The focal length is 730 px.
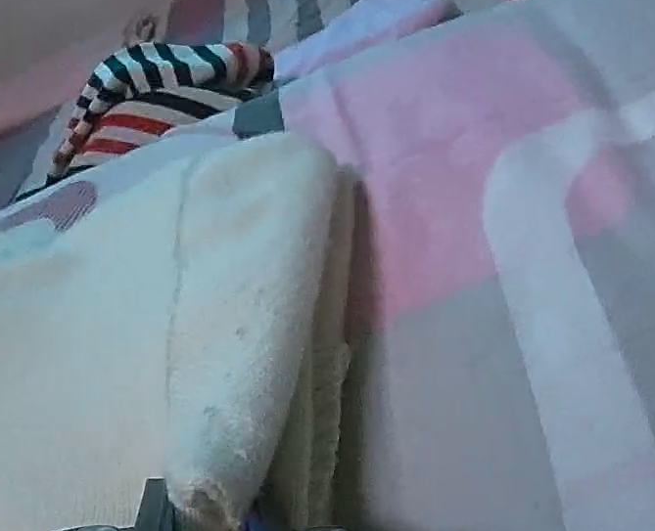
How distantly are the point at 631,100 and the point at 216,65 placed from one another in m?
0.65

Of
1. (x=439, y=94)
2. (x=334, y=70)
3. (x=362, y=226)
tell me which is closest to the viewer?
(x=362, y=226)

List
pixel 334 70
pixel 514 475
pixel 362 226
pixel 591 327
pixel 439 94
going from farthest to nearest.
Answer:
pixel 334 70 → pixel 439 94 → pixel 362 226 → pixel 591 327 → pixel 514 475

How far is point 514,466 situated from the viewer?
166mm

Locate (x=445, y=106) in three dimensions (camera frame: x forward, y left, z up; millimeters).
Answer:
(293, -49, 65)

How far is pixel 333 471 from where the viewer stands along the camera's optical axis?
173mm

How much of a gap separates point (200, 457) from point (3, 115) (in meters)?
1.64

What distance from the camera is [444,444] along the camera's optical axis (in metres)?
0.18

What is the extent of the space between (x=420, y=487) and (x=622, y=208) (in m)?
0.11

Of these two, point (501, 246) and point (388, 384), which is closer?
point (388, 384)

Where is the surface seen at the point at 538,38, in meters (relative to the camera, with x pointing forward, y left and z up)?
(0.307, -0.096, 0.101)

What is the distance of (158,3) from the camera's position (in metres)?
1.75

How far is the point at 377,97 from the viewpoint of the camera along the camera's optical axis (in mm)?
321

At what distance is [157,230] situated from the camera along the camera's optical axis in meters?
0.22

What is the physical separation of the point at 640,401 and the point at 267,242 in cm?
10.4

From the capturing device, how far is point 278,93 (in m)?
0.36

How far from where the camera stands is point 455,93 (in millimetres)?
298

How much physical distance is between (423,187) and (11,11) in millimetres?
1790

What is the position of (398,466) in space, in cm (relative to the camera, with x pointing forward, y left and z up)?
(17.8, -1.9, -5.0)

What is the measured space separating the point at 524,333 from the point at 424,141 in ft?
0.36

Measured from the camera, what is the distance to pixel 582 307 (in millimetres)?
192
